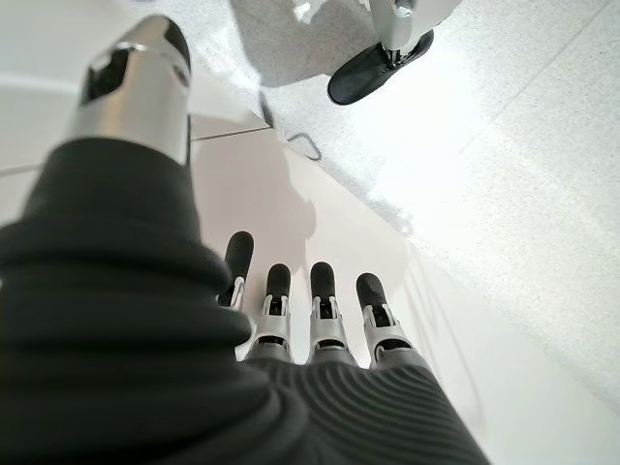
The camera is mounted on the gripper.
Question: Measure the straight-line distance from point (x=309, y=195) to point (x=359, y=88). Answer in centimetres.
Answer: My estimate is 28.7 centimetres.

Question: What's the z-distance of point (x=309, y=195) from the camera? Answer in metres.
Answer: Roughly 0.365 metres.

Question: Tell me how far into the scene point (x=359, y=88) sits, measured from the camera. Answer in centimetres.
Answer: I'd estimate 54.4 centimetres.

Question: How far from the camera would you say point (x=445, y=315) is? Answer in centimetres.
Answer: I'd estimate 35.8 centimetres.

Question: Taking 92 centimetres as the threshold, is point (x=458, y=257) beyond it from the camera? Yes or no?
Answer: No

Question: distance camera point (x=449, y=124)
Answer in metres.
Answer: It's 0.564 metres away.

